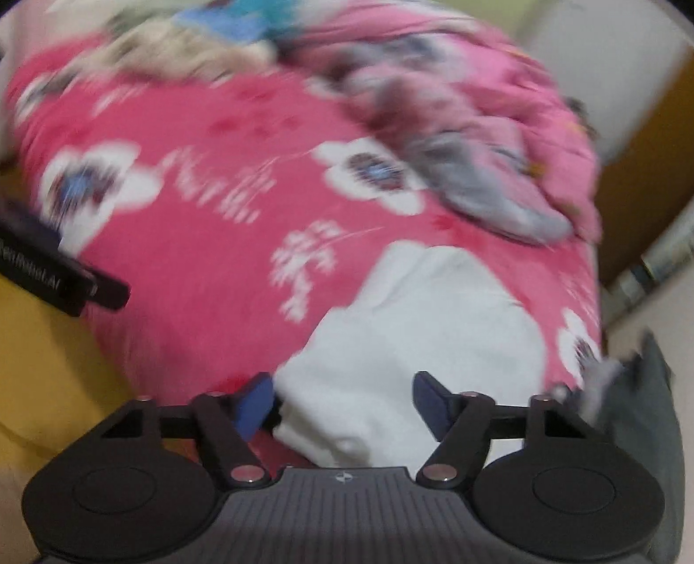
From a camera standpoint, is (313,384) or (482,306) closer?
(313,384)

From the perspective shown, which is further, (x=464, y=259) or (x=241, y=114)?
(x=241, y=114)

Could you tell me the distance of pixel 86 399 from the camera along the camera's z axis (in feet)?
1.845

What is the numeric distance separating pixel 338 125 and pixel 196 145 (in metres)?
0.341

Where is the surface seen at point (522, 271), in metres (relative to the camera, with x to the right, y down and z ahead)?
(0.357, -0.025, 0.601)

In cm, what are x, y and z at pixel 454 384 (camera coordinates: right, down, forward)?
(8.4, 7.9, 23.8)

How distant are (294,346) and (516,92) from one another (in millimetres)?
1011

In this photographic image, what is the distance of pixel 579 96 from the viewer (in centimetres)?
162.6

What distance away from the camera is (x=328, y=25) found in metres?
0.738

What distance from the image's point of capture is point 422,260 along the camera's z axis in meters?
0.340

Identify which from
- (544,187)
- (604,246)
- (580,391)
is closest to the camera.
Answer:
(580,391)

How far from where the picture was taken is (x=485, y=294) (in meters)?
0.349

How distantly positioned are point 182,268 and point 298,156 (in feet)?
1.059

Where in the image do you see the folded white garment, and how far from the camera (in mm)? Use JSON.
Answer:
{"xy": [435, 350], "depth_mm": 255}

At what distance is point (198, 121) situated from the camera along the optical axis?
0.522 m

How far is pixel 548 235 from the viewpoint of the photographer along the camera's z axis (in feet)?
2.284

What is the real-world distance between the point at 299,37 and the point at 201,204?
29.49 inches

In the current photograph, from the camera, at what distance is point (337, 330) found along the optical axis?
0.775 feet
